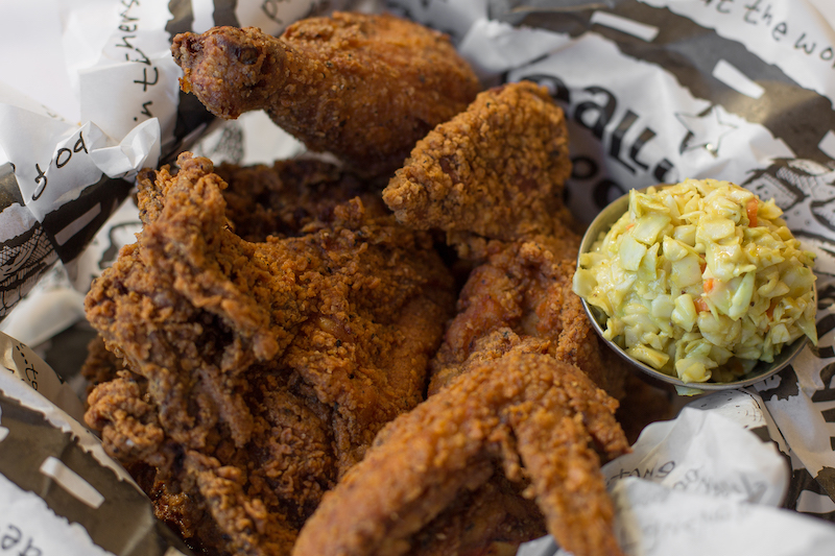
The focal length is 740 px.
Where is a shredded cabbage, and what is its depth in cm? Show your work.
Pixel: (701, 280)
Edges: (580, 261), (814, 298)
Size in pixels = √((814 - 580)² + (298 - 261)²) = 237 px
Actual size ≈ 7.1 cm
Depth = focal length · actual size / size in pixels = 740 · 7.1 / 237 = 22.2 cm
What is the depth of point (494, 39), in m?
0.306
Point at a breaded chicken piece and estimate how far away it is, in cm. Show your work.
Pixel: (334, 81)
Edges: (175, 61), (474, 96)
Size in pixels = √((474 - 175)² + (96 - 61)²) = 301 px
Actual size ≈ 10.1 cm
Depth = focal length · actual size / size in pixels = 740 · 10.1 / 301 = 24.8 cm
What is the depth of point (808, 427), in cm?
23.5
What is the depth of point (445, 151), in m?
0.237
